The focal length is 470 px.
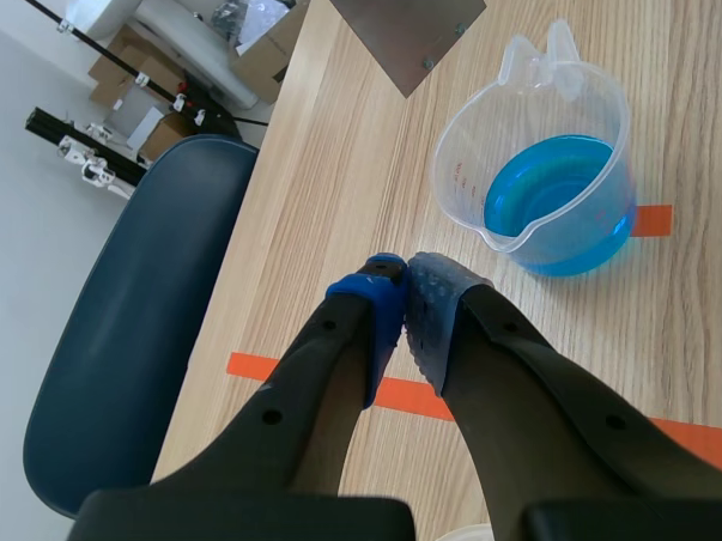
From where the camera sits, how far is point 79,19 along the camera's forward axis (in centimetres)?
200.5

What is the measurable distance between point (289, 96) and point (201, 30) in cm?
204.7

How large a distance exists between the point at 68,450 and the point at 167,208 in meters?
0.274

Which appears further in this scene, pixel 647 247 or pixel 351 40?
pixel 351 40

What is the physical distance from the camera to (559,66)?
0.225 m

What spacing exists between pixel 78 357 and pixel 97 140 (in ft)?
5.099

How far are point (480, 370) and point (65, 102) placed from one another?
256.6 cm

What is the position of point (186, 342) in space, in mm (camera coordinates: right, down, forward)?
(-203, 84, 543)

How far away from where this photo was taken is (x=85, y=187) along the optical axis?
1773 mm

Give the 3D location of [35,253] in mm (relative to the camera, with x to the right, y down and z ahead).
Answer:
(-959, -51, 1375)

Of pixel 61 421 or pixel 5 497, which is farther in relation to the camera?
pixel 5 497

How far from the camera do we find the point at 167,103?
2.218m

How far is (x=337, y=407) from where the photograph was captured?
0.081 m

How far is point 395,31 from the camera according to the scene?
6.29 inches

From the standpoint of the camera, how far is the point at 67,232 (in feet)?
5.032

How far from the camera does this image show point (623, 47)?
305 mm

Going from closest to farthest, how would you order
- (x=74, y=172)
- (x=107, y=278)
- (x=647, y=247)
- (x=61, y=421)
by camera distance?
1. (x=647, y=247)
2. (x=61, y=421)
3. (x=107, y=278)
4. (x=74, y=172)

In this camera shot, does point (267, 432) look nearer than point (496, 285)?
Yes

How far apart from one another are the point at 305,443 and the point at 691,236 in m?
0.250

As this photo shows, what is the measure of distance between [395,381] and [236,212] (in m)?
0.333

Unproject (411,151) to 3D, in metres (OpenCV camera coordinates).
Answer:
(0.041, -0.098, 0.390)

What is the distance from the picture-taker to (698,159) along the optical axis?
250 mm

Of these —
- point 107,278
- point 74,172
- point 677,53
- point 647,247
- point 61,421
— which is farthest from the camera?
point 74,172
